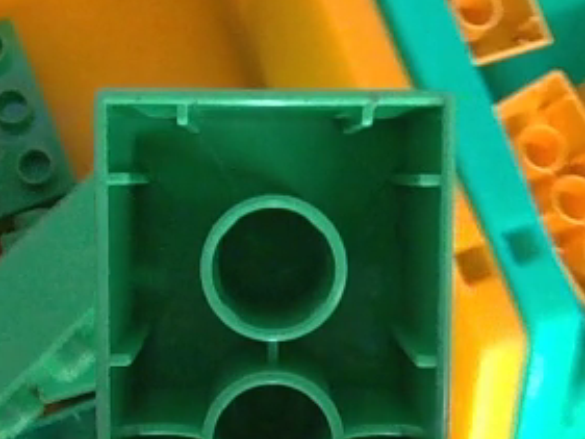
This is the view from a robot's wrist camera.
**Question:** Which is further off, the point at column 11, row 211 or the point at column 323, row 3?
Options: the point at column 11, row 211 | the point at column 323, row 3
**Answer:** the point at column 11, row 211

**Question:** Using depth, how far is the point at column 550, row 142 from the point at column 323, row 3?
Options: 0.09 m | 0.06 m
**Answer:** 0.09 m

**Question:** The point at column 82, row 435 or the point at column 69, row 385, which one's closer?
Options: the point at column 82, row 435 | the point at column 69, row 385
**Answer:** the point at column 69, row 385

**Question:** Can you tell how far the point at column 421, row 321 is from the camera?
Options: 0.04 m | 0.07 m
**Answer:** 0.07 m

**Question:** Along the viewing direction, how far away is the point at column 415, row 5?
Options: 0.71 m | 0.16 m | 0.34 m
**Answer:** 0.16 m

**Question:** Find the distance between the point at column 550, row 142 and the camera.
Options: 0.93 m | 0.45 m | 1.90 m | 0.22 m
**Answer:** 0.22 m

